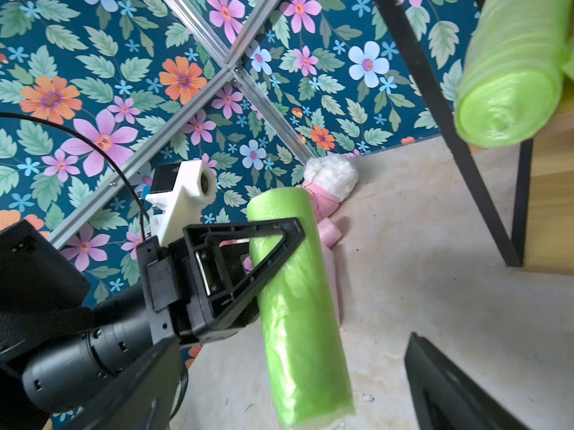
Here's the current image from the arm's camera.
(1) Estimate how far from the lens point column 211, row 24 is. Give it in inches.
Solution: Looks like 25.4in.
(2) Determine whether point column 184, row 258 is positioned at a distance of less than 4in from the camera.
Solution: no
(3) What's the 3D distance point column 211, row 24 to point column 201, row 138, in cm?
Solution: It's about 27.4cm.
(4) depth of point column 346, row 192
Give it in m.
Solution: Around 0.545m.
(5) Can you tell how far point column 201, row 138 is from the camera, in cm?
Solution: 69.3cm or so.
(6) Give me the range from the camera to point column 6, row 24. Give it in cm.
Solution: Point column 6, row 24 sits about 50.5cm away.
